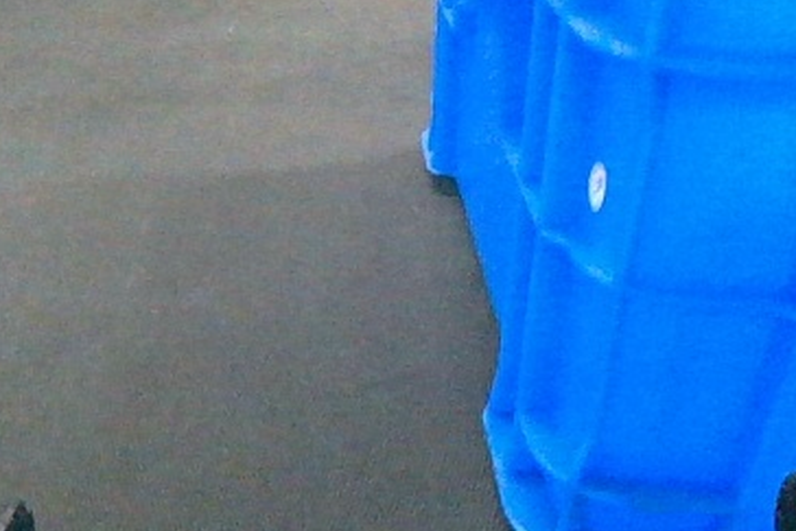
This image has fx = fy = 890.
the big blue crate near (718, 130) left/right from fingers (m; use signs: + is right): 0.065
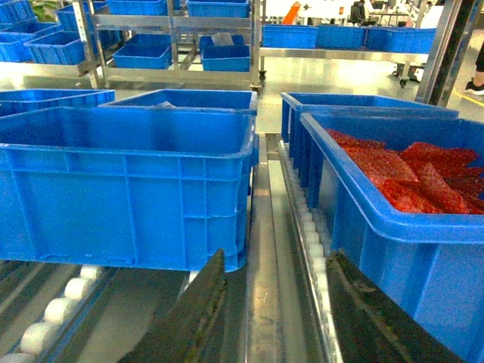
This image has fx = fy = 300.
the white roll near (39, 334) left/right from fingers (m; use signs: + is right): -0.229
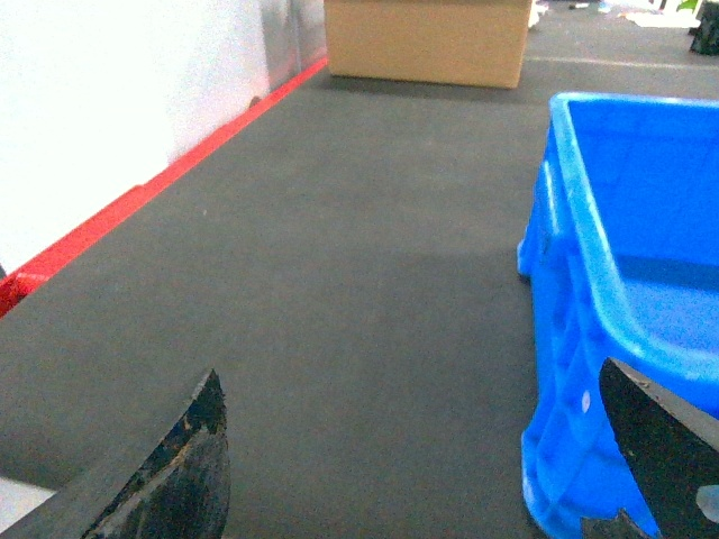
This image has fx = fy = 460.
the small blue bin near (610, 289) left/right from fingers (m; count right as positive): 0.098
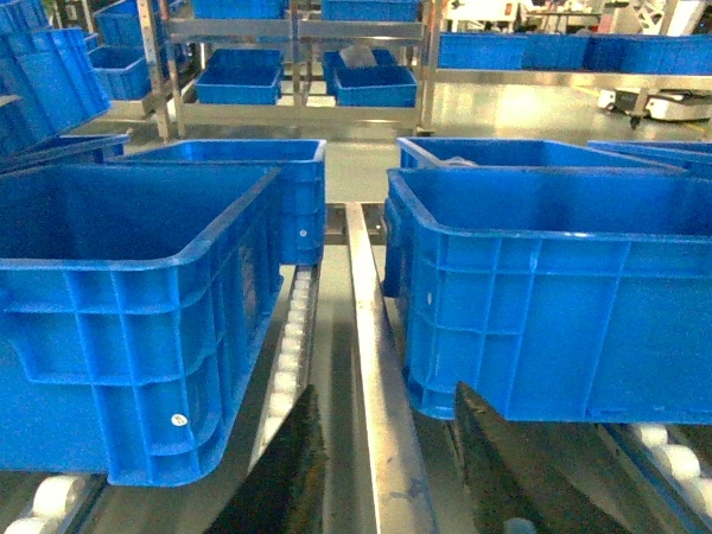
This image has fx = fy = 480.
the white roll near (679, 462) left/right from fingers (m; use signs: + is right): 0.250
